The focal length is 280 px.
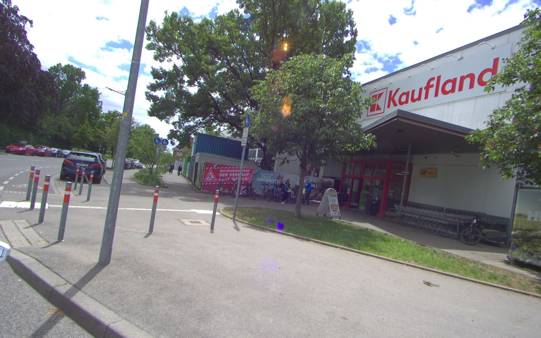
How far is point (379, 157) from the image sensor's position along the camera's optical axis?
21.4 metres

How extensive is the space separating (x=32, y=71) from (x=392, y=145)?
51715 millimetres

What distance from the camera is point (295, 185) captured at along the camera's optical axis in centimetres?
2133

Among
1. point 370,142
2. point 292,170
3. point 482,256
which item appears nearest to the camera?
point 482,256

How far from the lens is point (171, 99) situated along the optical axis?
72.6ft

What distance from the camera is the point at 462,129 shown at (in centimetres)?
1176

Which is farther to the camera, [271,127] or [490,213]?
[490,213]

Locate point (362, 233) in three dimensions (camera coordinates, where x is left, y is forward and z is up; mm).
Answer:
(-3099, 9464, -1864)

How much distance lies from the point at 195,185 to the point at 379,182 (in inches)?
579

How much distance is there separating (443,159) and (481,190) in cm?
285

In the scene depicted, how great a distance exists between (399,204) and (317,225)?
7989 mm

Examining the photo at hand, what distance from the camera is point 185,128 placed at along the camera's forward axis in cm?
2389

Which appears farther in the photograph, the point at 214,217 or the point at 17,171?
the point at 17,171

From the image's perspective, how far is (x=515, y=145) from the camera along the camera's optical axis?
642cm

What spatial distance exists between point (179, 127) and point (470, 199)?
19.7 metres

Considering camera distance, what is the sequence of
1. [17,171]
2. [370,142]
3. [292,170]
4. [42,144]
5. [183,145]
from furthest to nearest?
[42,144] → [292,170] → [183,145] → [17,171] → [370,142]

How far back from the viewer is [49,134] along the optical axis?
48595 millimetres

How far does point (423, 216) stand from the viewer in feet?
45.3

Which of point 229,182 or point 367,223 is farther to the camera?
point 229,182

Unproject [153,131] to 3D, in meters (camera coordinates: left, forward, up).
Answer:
(9.60, 22.58, 3.53)

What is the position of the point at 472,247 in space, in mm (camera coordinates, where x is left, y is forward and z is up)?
(-7327, 10121, -2479)

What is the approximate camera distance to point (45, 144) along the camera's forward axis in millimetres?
48618

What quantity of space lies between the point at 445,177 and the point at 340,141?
10.2 m
